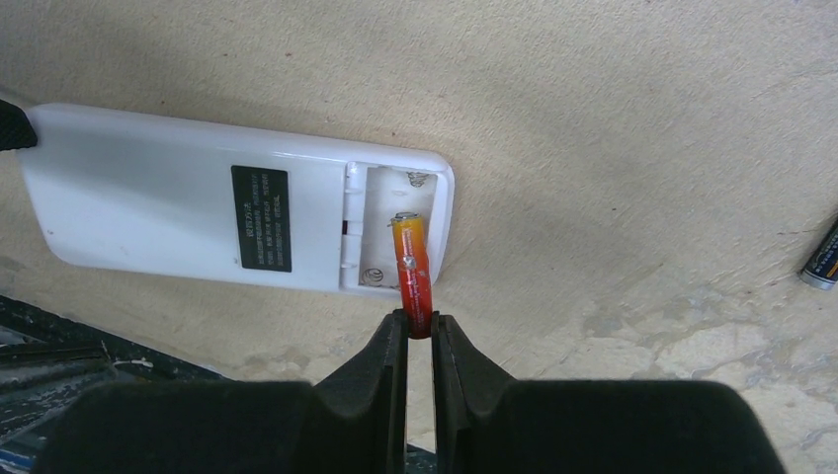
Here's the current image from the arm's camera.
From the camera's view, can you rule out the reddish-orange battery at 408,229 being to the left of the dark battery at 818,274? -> no
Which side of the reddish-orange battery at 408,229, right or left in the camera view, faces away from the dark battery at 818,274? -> left
